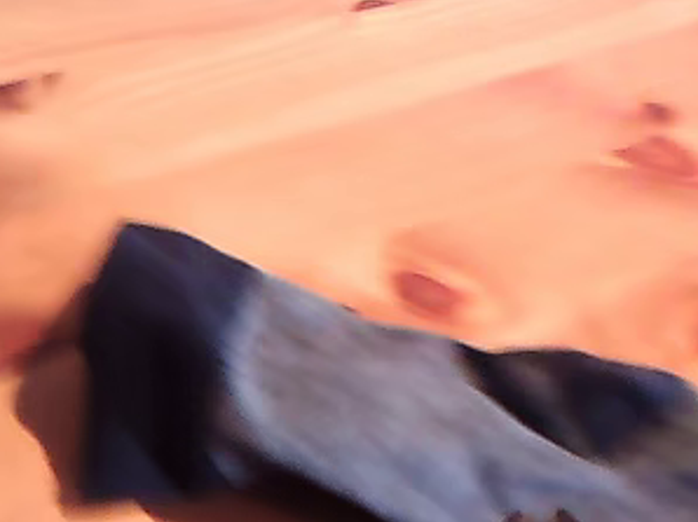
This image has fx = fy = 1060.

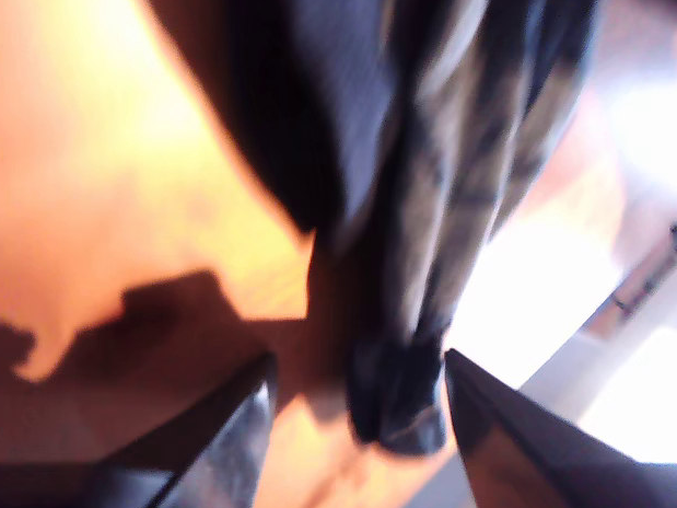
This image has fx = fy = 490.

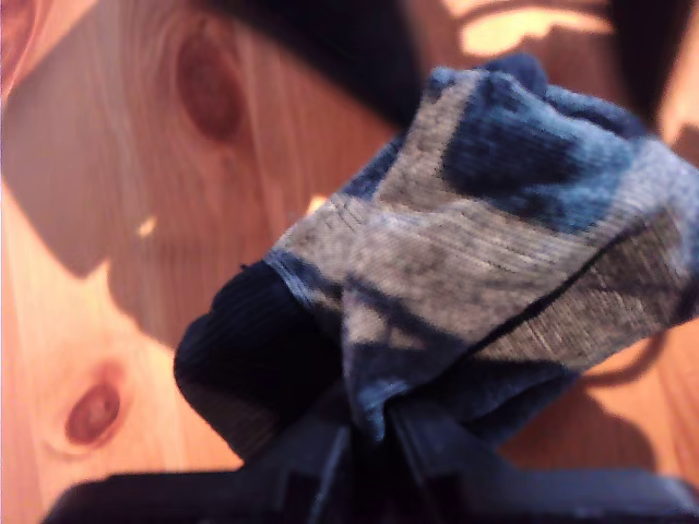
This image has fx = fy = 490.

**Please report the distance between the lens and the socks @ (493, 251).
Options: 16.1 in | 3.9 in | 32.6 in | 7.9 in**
3.9 in

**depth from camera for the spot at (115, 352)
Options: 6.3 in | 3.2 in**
6.3 in

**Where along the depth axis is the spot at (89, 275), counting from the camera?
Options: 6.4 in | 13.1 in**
6.4 in

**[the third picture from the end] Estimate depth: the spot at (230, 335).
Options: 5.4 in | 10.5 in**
10.5 in

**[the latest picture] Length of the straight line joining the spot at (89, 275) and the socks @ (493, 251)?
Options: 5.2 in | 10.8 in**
5.2 in

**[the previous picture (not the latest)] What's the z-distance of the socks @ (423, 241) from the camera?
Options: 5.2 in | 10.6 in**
5.2 in

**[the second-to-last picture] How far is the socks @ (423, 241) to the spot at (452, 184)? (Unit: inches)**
0.7 in.

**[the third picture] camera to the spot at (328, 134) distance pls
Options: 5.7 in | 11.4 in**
5.7 in

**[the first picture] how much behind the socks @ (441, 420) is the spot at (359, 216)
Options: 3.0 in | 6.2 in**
3.0 in

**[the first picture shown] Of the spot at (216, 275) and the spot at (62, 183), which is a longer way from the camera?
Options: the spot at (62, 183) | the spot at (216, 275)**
the spot at (62, 183)

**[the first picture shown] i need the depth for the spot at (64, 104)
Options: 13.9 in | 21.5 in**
13.9 in

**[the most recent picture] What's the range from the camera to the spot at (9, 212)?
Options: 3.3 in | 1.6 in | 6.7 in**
6.7 in

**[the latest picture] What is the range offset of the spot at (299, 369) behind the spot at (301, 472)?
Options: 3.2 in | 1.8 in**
1.8 in

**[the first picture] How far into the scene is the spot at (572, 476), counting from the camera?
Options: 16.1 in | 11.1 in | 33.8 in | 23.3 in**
11.1 in

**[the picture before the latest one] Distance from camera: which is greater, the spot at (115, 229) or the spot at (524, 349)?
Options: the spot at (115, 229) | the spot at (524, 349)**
the spot at (524, 349)

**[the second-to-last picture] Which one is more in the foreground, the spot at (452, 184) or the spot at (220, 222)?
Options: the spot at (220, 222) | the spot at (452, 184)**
the spot at (220, 222)

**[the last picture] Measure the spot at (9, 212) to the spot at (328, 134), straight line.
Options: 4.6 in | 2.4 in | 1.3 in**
4.6 in

